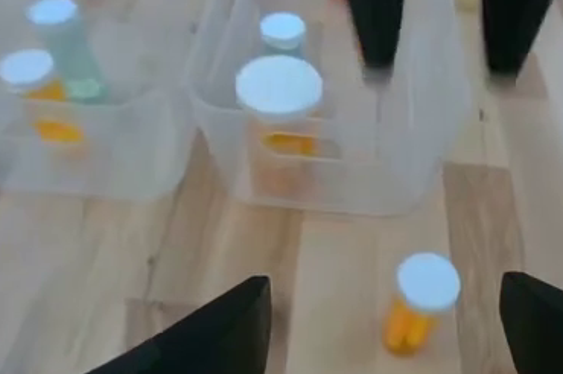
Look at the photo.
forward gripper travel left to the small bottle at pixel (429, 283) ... 8 centimeters
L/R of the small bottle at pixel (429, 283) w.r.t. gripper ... right
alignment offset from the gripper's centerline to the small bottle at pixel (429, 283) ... right 3 centimeters / down 4 centimeters
